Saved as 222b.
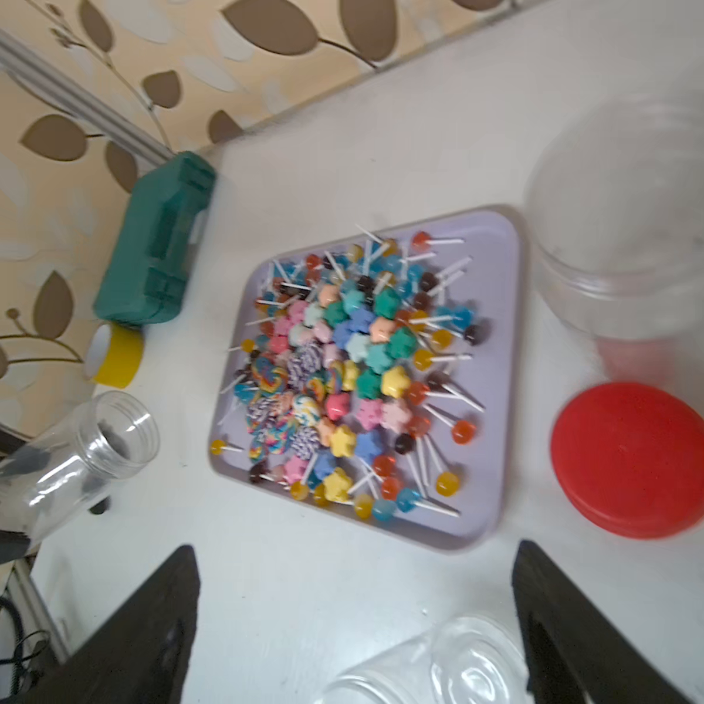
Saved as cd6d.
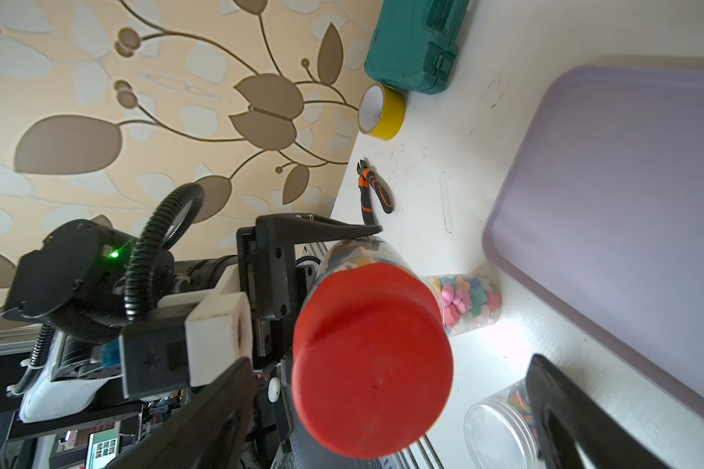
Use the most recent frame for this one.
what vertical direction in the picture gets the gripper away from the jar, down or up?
up
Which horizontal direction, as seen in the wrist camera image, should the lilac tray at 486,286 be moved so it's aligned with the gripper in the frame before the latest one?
left
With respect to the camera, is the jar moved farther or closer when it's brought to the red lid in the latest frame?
closer
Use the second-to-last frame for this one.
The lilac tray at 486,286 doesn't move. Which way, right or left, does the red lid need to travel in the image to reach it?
left
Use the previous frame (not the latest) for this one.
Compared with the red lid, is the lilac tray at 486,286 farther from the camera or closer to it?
farther
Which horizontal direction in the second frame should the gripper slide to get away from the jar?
left
